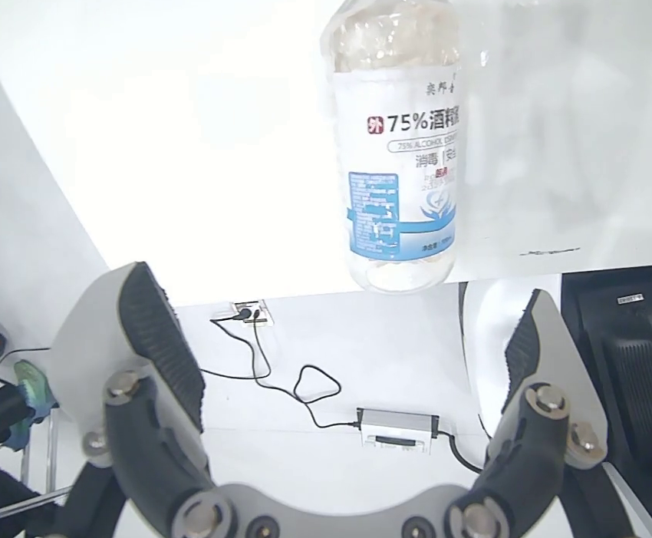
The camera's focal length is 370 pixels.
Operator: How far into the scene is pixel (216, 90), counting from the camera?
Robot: about 9.2in
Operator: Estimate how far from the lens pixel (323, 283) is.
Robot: about 11.4in
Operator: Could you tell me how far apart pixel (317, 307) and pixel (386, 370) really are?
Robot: about 12.3in
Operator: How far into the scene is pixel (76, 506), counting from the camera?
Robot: about 3.0in
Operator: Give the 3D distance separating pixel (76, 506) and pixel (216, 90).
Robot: about 8.9in
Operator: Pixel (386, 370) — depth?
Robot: about 46.1in
